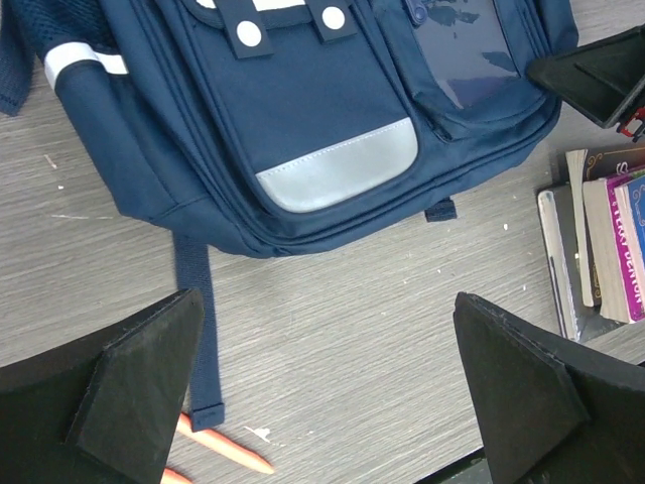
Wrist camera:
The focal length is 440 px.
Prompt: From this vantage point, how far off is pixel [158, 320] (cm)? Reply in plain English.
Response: From the lens, pixel [158, 320] is about 11.4 cm away.

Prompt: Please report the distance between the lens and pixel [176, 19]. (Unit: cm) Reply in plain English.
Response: The camera sees pixel [176, 19] at a depth of 23.5 cm.

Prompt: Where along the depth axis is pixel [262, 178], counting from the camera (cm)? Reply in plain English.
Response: From where the picture was taken, pixel [262, 178] is about 24.3 cm away.

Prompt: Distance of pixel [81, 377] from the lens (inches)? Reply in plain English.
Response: Along the camera's viewing axis, pixel [81, 377] is 3.1 in out.

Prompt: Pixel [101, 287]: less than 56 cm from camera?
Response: Yep

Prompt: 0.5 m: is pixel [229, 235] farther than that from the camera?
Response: Nope

